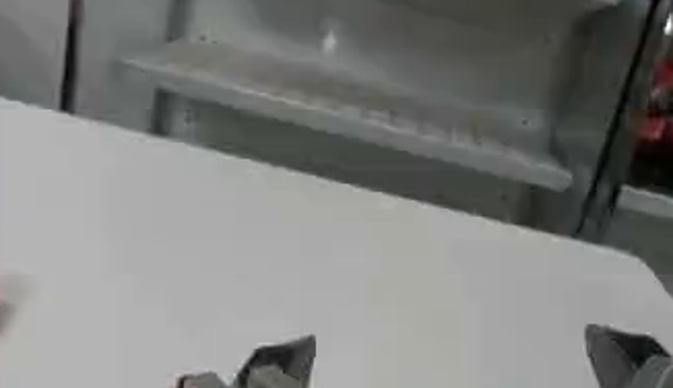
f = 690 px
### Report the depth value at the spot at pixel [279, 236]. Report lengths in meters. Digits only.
0.543

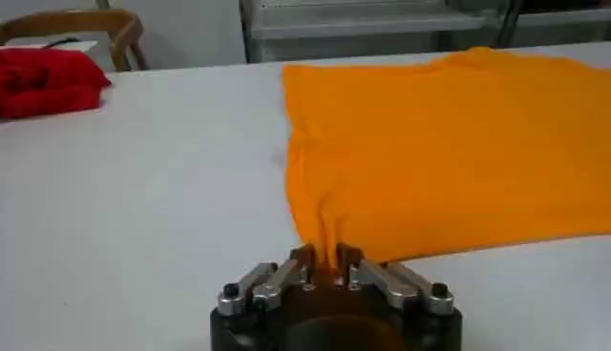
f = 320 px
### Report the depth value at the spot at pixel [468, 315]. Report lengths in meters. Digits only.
0.196

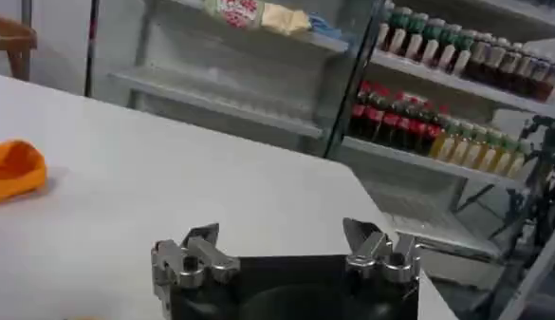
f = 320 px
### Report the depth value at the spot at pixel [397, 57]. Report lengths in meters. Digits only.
1.281

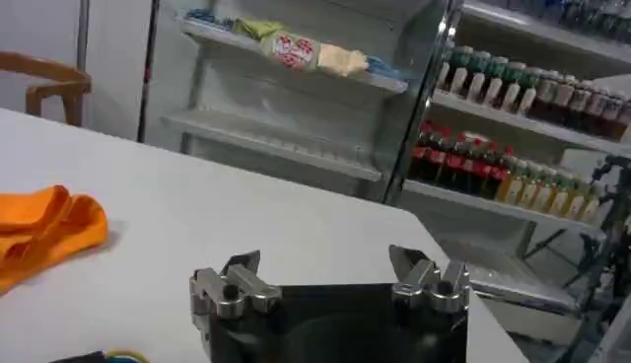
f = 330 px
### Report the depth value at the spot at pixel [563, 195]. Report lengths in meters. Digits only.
1.389

